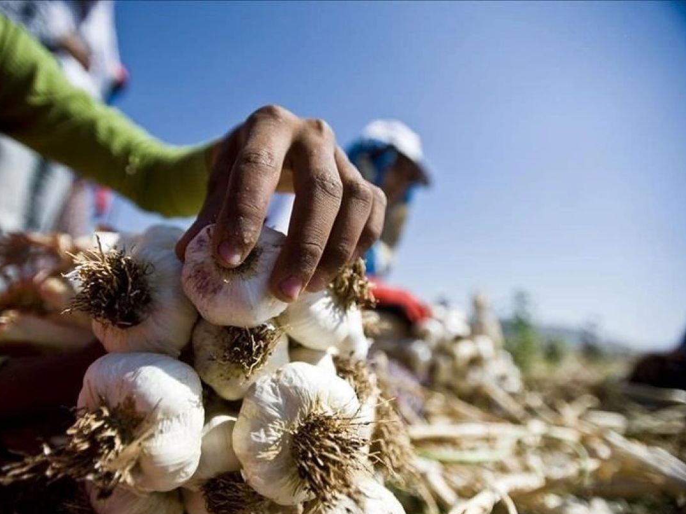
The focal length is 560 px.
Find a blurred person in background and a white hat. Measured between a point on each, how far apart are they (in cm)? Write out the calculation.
Blurred person in background: at (398, 185), depth: about 138.9 cm
White hat: at (398, 140), depth: about 134.2 cm
Gap across the image: about 10.0 cm
Depth gap = 138.9 - 134.2 = 4.7 cm
Total distance = sqrt(gap across the image^2 + depth gap^2) = sqrt(10.0^2 + 4.7^2) = 11.0 cm
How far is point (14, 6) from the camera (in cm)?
100.5
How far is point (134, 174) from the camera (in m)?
0.719
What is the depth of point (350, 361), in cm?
42.0
